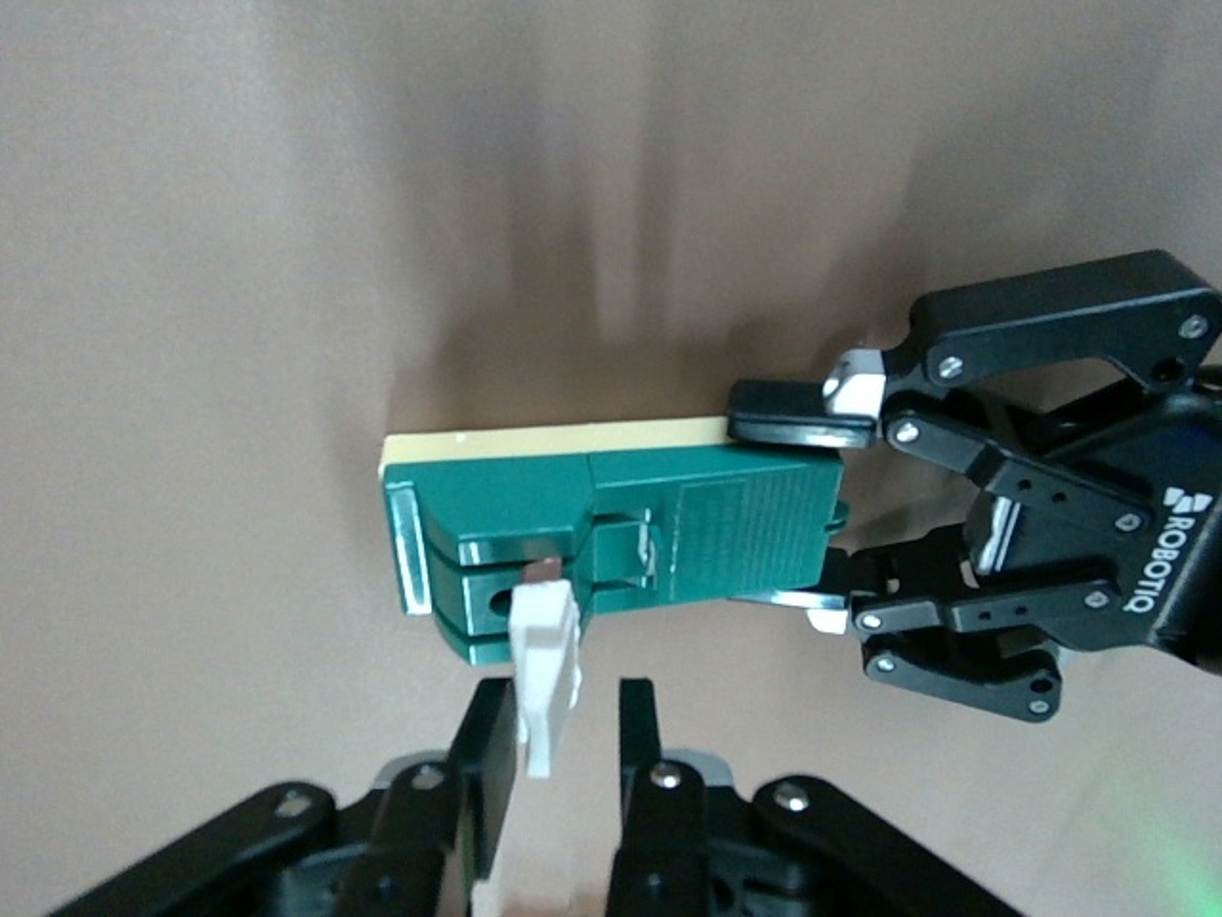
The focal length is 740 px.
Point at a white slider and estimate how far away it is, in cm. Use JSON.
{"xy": [545, 619], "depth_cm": 15.4}
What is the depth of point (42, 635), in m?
0.216
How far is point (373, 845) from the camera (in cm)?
9.7
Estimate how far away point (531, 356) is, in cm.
19.4
